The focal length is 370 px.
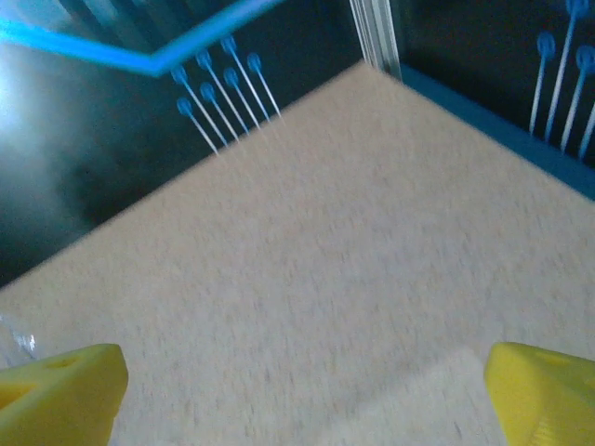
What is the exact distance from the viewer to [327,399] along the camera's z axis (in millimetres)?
289

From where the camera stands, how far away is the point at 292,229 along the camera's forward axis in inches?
16.03

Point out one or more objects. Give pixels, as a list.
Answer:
- clear bag (14, 339)

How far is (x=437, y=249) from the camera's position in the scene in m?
0.330

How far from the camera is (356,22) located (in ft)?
1.673

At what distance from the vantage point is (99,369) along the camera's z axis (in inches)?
3.28

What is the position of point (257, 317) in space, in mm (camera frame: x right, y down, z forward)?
(-40, 89, 356)

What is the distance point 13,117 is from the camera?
0.419 metres

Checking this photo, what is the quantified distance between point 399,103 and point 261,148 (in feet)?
0.638

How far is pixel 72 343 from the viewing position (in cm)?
42.5

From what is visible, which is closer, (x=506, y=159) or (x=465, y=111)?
(x=506, y=159)

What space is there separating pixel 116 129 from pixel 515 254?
1.565ft

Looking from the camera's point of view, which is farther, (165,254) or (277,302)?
(165,254)

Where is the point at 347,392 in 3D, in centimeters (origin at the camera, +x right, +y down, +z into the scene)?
(3.8, 13.1, 28.6)

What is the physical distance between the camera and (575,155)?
345 mm

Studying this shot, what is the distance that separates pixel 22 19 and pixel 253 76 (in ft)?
0.839

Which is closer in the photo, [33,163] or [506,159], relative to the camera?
[506,159]

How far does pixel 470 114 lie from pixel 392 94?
105 mm
